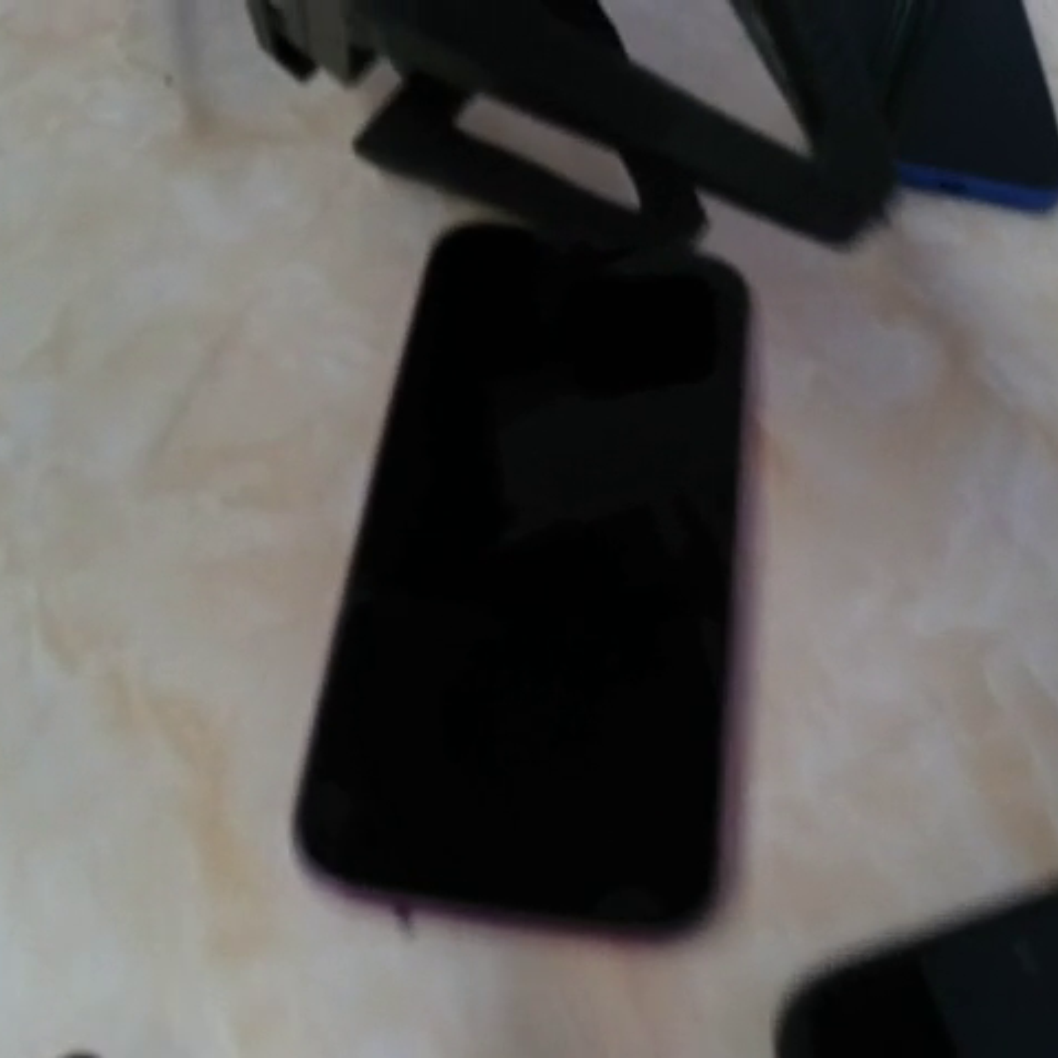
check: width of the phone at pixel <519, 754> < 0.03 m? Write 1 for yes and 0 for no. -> 0
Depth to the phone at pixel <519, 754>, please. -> 0.189 m.
